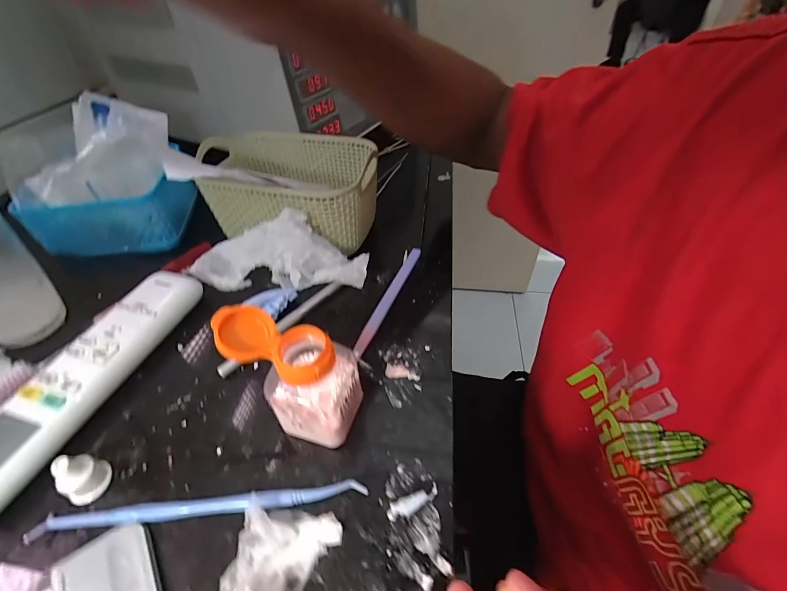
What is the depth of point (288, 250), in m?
0.281
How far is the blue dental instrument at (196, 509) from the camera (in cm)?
18.4
